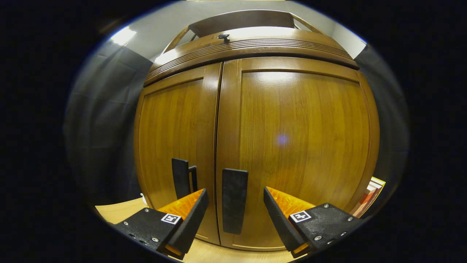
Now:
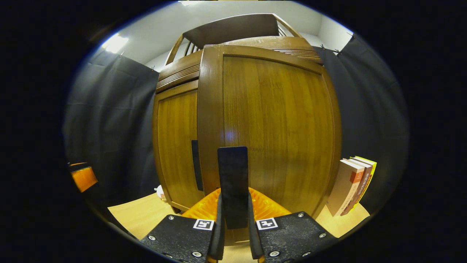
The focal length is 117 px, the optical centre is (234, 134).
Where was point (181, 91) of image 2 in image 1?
[170, 85]
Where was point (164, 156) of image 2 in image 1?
[145, 162]
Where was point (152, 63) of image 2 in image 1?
[155, 56]
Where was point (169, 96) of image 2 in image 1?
[156, 90]
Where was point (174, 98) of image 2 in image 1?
[161, 92]
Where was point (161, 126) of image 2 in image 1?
[143, 126]
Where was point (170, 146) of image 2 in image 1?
[151, 151]
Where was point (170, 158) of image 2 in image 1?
[151, 166]
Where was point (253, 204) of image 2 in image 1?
on the gripper
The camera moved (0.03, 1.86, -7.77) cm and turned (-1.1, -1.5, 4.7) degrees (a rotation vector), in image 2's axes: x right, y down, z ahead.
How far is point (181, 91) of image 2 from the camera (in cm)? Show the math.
Match in image 1: (170, 85)
Lens distortion: too large to triangulate
Depth by eye ≈ 30.0 cm
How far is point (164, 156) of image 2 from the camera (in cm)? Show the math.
Match in image 1: (145, 162)
Lens distortion: too large to triangulate
Depth by eye ≈ 32.6 cm
